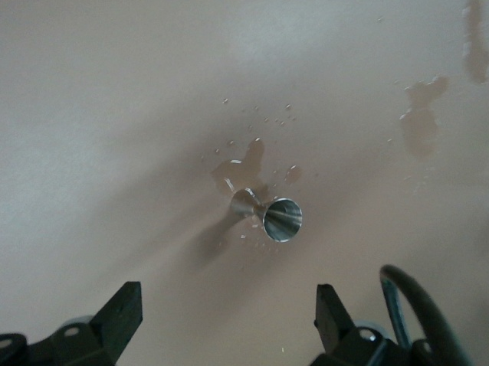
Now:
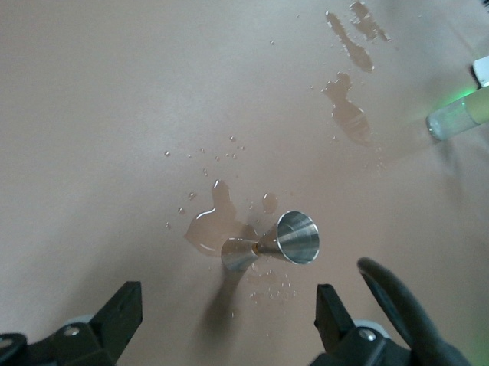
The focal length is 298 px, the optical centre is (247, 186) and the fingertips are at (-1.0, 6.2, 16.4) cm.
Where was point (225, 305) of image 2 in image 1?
[219, 234]
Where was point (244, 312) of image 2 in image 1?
[230, 246]
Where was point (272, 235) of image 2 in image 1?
[266, 208]
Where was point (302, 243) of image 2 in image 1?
[285, 226]
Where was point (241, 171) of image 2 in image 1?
[281, 138]
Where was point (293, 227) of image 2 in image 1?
[287, 209]
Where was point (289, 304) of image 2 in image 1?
[267, 256]
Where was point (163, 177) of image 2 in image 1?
[214, 119]
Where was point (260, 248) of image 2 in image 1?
[256, 210]
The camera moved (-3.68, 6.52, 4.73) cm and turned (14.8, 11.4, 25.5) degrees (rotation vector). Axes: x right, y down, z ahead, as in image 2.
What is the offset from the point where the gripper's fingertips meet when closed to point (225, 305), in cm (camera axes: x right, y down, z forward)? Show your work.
In image 1: (219, 234)
Lens distortion: small
Corrected for the turn = (219, 234) rotated by (-14.8, -11.4, -25.5) degrees = (199, 342)
Disparity in y = 342 − 305 = 37 px
Pixels from centre = 342 − 186 = 156 px
Depth = (focal length × move down − pixels from centre × move ahead) ÷ disparity = (298 × 6.52 − 156 × 4.73) ÷ 37 = (1942.96 − 737.88) ÷ 37 = 1205.08 ÷ 37 = 32.6 cm
Right of the camera ≈ -2.4 cm
Down from the camera ≈ 13.2 cm
From the fingertips = (right, down, depth) − fingertips = (-2.4, 13.2, 32.6) − (-1.0, 6.2, 16.4) = (-1.4, 7.0, 16.2) cm
Is that point where the fingertips would close? no
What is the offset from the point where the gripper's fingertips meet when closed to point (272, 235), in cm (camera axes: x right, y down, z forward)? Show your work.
In image 1: (266, 208)
Lens distortion: small
Corrected for the turn = (266, 208) rotated by (-14.8, -11.4, -25.5) degrees = (233, 289)
Disparity in y = 289 − 235 = 54 px
Pixels from centre = 289 − 186 = 103 px
Depth = (focal length × move down − pixels from centre × move ahead) ÷ disparity = (298 × 6.52 − 103 × 4.73) ÷ 54 = (1942.96 − 487.19) ÷ 54 = 1455.77 ÷ 54 = 27.0 cm
Right of the camera = (x − centre x) × depth ÷ focal length = (272 − 247) × 27.0 ÷ 298 = 2.3 cm
Down from the camera = (y − centre y) × depth ÷ focal length = (235 − 186) × 27.0 ÷ 298 = 4.4 cm
From the fingertips = (right, down, depth) − fingertips = (2.3, 4.4, 27.0) − (-1.0, 6.2, 16.4) = (3.3, -1.8, 10.6) cm
Is that point where the fingertips would close? no
